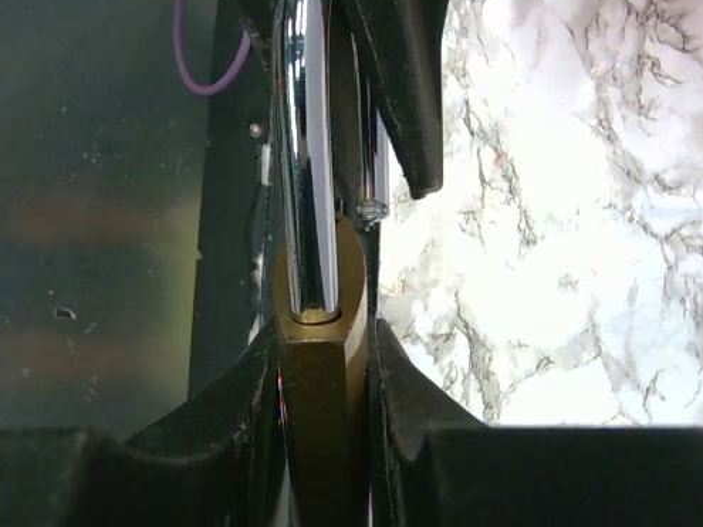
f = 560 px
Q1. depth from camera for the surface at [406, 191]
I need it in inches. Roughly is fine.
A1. Maybe 17 inches.

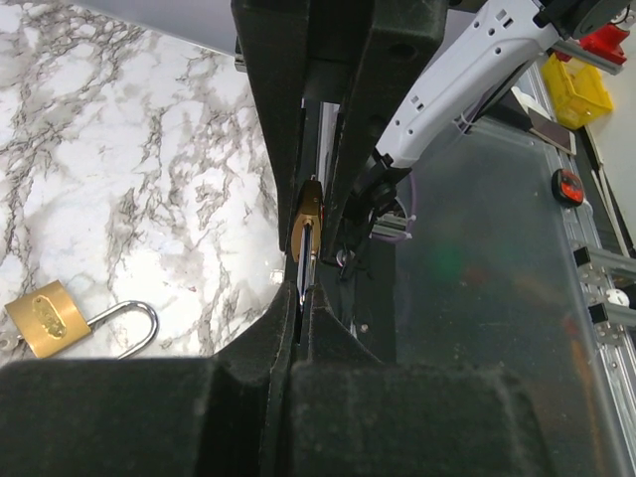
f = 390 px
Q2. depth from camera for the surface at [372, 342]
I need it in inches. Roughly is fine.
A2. Maybe 20 inches.

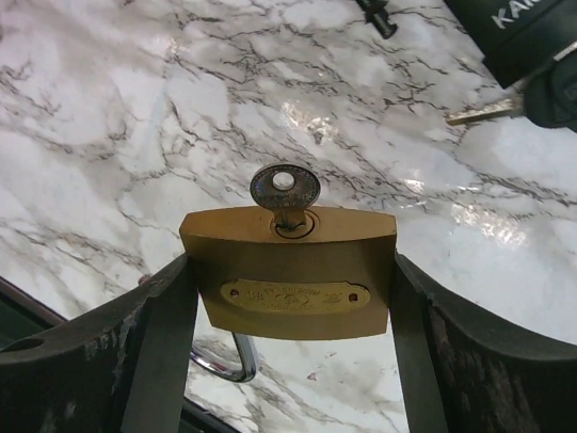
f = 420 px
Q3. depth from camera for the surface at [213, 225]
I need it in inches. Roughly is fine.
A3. Maybe 5 inches.

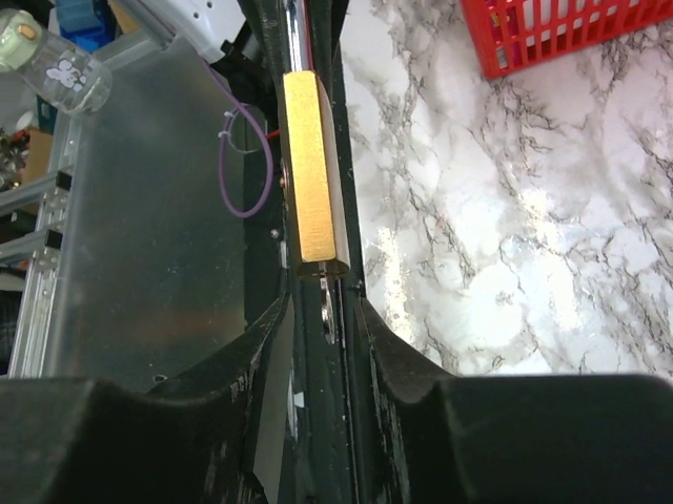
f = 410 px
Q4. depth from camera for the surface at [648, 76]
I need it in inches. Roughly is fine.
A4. Maybe 16 inches.

